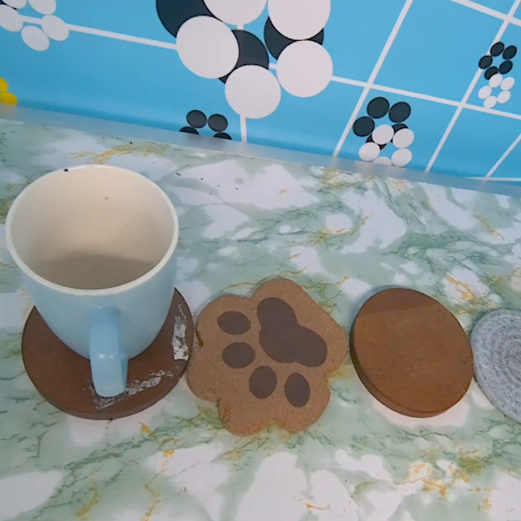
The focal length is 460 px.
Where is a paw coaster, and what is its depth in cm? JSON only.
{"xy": [268, 358], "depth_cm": 36.5}
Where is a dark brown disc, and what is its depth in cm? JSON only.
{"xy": [62, 380], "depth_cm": 31.4}
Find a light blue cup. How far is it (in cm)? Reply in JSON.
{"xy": [90, 257], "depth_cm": 30.6}
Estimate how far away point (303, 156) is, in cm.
51.1
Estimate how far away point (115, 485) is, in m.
0.299
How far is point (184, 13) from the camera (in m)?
0.410
